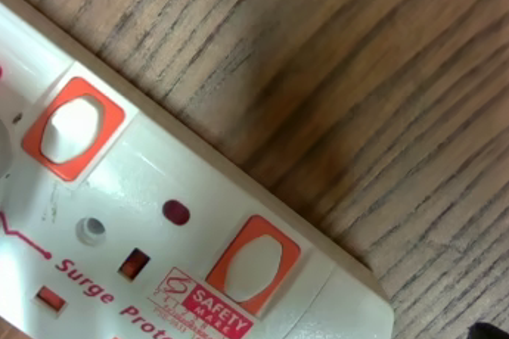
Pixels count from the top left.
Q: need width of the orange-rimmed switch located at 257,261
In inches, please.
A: 0.6 in.
